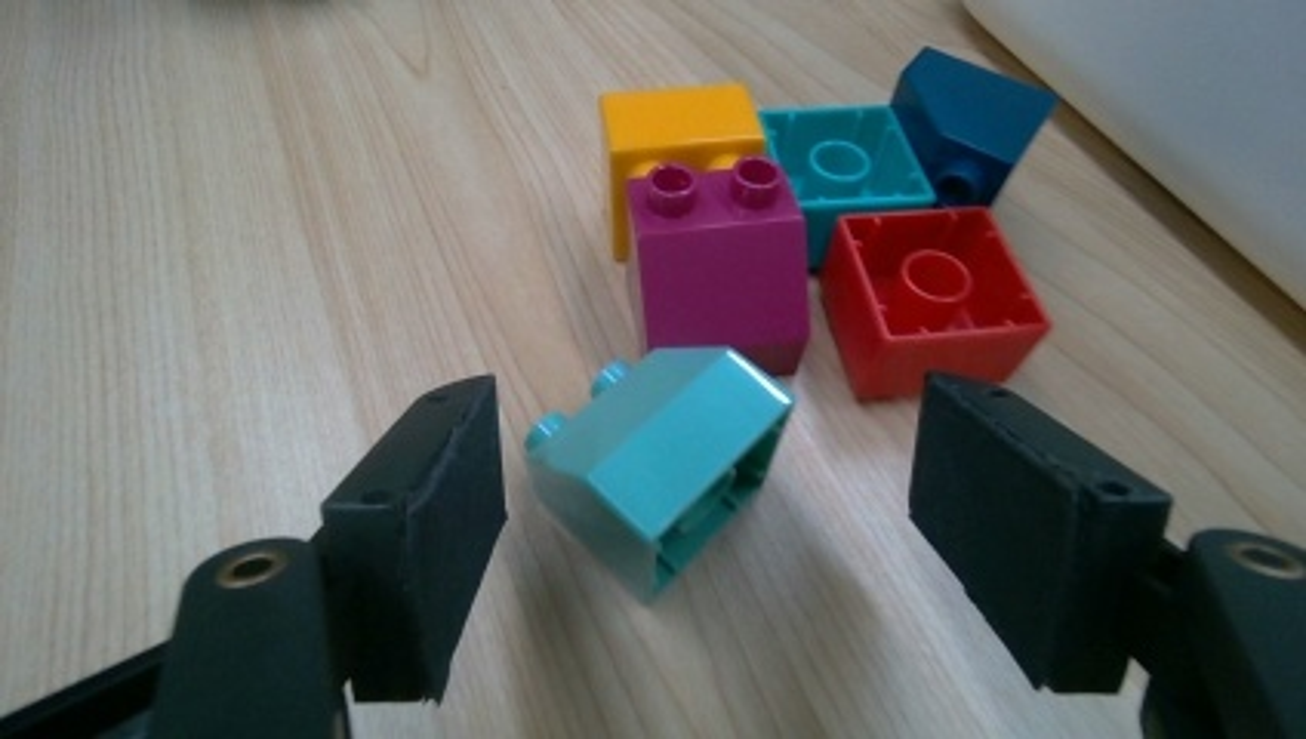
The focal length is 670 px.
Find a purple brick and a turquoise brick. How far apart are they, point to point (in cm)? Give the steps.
Purple brick: pixel (719, 232), depth ≈ 12.2 cm
Turquoise brick: pixel (651, 466), depth ≈ 9.3 cm
Offset in the image plane ≈ 4.0 cm
Depth offset = 12.2 - 9.3 = 2.9 cm
Straight-line distance = √(offset in the image plane² + depth offset²) = √(4.0² + 2.9²) = 4.9 cm
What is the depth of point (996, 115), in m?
0.138
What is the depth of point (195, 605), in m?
0.057
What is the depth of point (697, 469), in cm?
9.3
